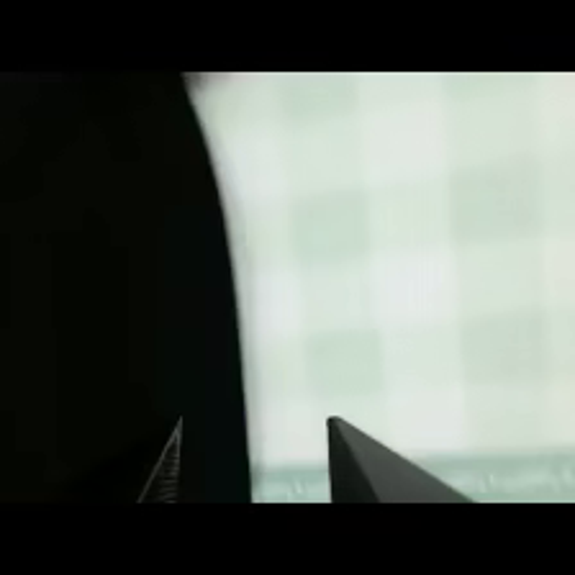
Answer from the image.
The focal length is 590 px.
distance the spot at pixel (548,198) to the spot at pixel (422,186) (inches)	2.4
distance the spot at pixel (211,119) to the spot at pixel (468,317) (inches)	6.9
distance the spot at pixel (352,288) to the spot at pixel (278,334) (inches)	2.0
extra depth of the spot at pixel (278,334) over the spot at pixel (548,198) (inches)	1.9
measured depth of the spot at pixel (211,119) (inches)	12.8
